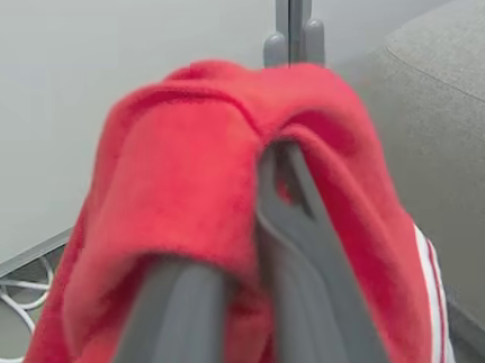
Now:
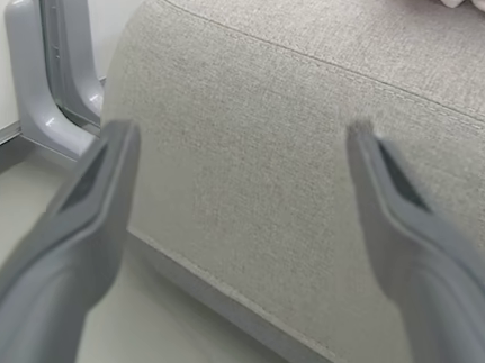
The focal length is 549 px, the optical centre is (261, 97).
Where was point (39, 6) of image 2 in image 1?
[288, 39]
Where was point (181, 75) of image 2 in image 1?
[401, 114]
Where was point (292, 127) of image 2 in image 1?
out of view
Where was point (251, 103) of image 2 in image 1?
[454, 142]
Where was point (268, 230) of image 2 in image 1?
[461, 240]
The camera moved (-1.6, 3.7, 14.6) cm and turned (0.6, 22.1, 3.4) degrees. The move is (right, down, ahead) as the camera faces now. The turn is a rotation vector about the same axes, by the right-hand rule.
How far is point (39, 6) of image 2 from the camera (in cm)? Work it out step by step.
Match in image 1: (288, 39)
Lens distortion: small
Without the rotation = (288, 39) rotated by (-0.6, -22.1, -3.4) degrees = (65, 47)
Disparity in y = 47 − 6 = 41 px
Pixels from centre = 47 − 97 = -50 px
Depth = (focal length × move down − pixels from centre × move ahead) / disparity = (549 × 3.7 − (-50) × 14.6) / 41 = (2031.3 − (-730)) / 41 = 2761.3 / 41 = 67.3 cm
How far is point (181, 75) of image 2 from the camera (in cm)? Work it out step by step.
Match in image 1: (401, 114)
Lens distortion: small
Without the rotation = (401, 114) rotated by (-0.6, -22.1, -3.4) degrees = (187, 117)
Disparity in y = 117 − 75 = 42 px
Pixels from centre = 117 − 97 = 20 px
Depth = (focal length × move down − pixels from centre × move ahead) / disparity = (549 × 3.7 − 20 × 14.6) / 42 = (2031.3 − 292) / 42 = 1739.3 / 42 = 41.4 cm
